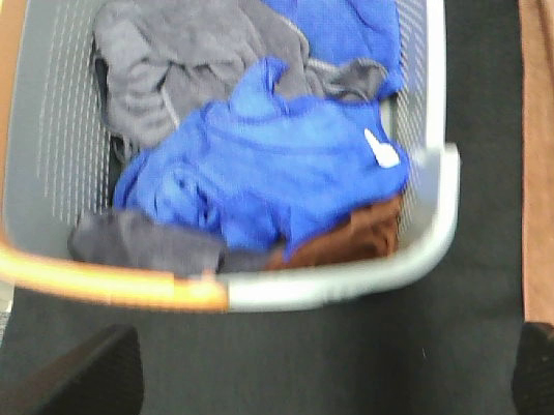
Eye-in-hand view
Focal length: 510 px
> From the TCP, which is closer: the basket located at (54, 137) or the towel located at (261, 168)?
the towel
